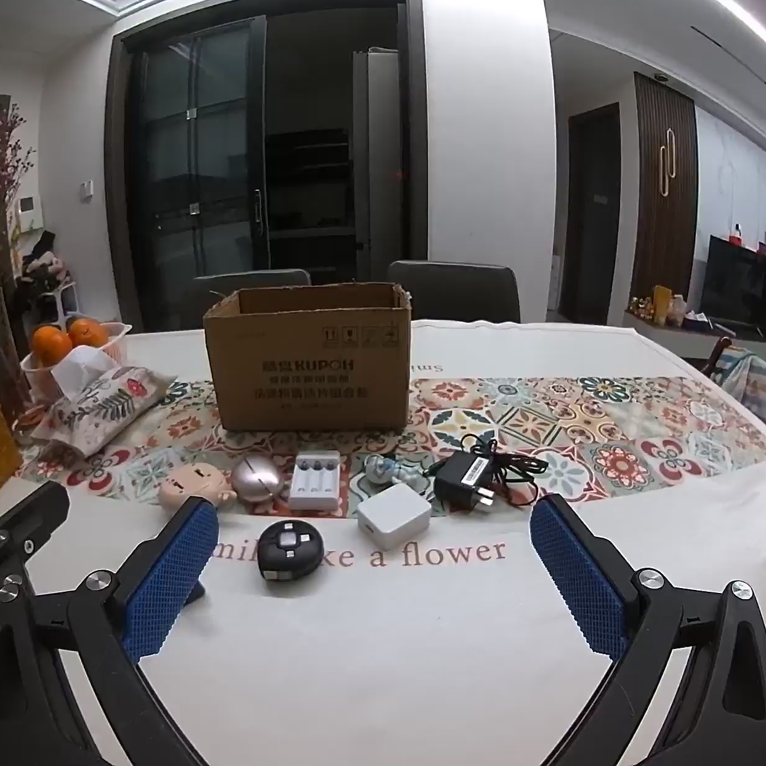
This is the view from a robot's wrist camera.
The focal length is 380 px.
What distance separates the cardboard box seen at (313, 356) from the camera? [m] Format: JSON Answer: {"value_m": 0.398}
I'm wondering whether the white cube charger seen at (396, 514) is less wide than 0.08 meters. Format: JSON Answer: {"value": true}
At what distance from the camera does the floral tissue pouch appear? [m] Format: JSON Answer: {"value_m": 0.378}
